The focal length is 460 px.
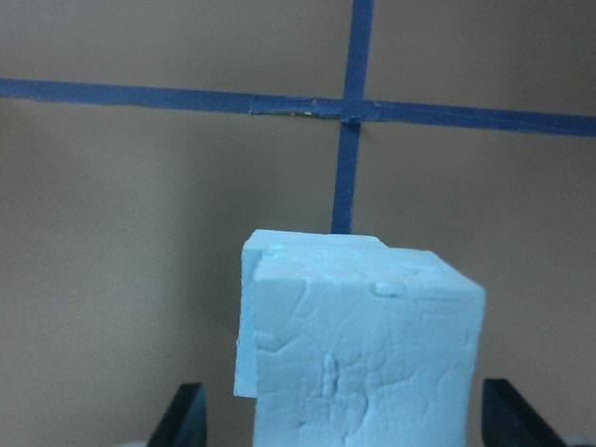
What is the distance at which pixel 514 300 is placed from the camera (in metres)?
0.234

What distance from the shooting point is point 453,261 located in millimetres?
232

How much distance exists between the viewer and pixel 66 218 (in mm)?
235

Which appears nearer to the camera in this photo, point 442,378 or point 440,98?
point 442,378

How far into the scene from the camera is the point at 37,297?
9.42 inches

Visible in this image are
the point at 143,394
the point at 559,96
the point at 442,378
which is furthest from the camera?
the point at 143,394

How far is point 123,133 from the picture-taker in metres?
0.229

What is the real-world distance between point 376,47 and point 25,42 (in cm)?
17.2

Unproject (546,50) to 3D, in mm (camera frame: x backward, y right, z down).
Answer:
(-220, 121, -84)

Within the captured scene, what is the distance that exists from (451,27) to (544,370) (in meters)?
0.183

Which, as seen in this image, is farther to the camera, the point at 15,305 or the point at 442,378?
the point at 15,305

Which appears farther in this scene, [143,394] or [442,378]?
[143,394]

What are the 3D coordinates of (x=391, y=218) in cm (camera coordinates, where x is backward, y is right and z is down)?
(-23.1, 4.7, -0.2)

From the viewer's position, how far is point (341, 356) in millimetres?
117

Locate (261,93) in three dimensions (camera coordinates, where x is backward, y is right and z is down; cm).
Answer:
(-22.6, -1.8, -6.4)

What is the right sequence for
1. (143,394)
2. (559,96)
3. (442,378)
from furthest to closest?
1. (143,394)
2. (559,96)
3. (442,378)

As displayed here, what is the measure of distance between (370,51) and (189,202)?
0.384 feet

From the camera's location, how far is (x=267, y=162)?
0.752ft

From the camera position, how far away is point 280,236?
0.226 meters

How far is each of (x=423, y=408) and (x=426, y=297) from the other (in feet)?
0.098

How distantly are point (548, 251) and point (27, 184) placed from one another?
0.268 m

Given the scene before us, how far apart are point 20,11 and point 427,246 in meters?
0.233

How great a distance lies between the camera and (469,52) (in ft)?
0.725
